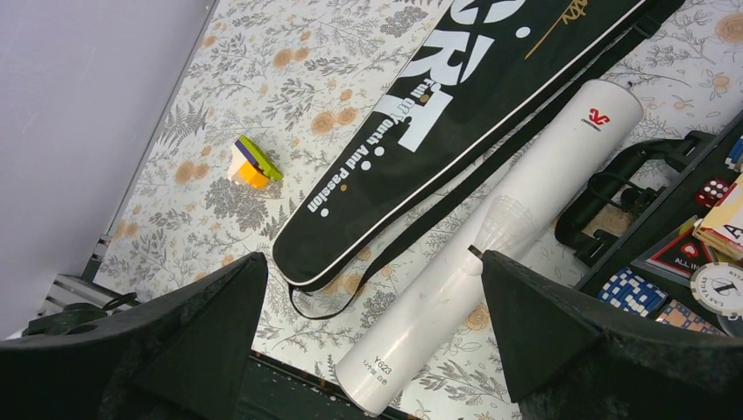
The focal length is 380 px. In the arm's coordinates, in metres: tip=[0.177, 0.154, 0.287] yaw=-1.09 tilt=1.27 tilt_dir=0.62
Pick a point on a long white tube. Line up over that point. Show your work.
Long white tube: at (586, 131)
Going straight down, the gripper lands at: (483, 321)
Error right in the image ~ 0.120 m
Error up in the image ~ 0.163 m
Image right, in the arm's axes = (cos(yaw), sin(yaw)) = (cos(-1.09), sin(-1.09)) = (0.462, -0.887)
Image up, in the arm's axes = (-sin(yaw), cos(yaw)) = (0.887, 0.462)
Move = error right * image right + error up * image up = 0.120 * (0.462, -0.887) + 0.163 * (0.887, 0.462) = (0.200, -0.031) m
Target = tip + move = (0.177, 0.154) + (0.200, -0.031) = (0.377, 0.123) m
Distance to move = sqrt(0.200**2 + (-0.031)**2) = 0.202 m
Lined up already (within 0.02 m)? 0.202 >= 0.02, so no
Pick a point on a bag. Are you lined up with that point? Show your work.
Bag: at (501, 52)
Going straight down, the gripper lands at: (483, 321)
Error right in the image ~ 0.057 m
Error up in the image ~ 0.303 m
Image right, in the arm's axes = (cos(yaw), sin(yaw)) = (cos(-1.09), sin(-1.09)) = (0.462, -0.887)
Image up, in the arm's axes = (-sin(yaw), cos(yaw)) = (0.887, 0.462)
Move = error right * image right + error up * image up = 0.057 * (0.462, -0.887) + 0.303 * (0.887, 0.462) = (0.295, 0.089) m
Target = tip + move = (0.177, 0.154) + (0.295, 0.089) = (0.472, 0.243) m
Distance to move = sqrt(0.295**2 + 0.089**2) = 0.308 m
Lined up (within 0.02 m)? 0.308 >= 0.02, so no
